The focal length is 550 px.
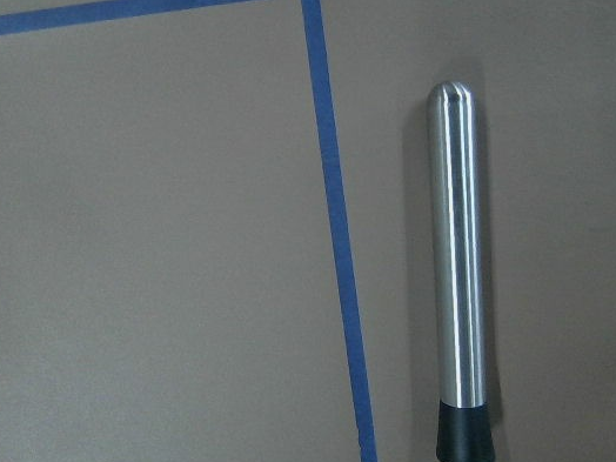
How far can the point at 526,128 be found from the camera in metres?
0.299

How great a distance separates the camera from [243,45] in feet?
0.947

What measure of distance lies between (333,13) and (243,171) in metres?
0.096

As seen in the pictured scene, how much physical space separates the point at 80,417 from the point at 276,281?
139mm

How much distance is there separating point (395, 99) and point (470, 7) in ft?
0.202

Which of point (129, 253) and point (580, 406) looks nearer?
point (129, 253)

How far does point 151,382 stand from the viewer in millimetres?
314

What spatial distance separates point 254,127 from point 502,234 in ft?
0.492

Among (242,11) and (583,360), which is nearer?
(242,11)

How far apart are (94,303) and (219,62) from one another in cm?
15.0

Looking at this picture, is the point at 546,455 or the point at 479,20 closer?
the point at 479,20

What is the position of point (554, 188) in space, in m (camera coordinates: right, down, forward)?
(0.136, -0.023, 0.304)

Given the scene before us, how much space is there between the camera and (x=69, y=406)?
0.315m

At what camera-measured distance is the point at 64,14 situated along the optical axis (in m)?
0.284

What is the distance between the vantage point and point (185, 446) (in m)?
0.320

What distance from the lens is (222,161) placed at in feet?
0.975

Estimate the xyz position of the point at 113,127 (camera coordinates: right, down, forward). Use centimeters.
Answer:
(-10.5, -5.6, 29.3)

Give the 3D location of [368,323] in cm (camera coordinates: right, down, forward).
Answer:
(3.4, 5.3, 31.3)

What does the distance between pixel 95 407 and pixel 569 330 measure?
276 millimetres

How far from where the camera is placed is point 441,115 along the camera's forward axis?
0.282m

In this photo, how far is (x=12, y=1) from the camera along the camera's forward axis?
0.282 metres
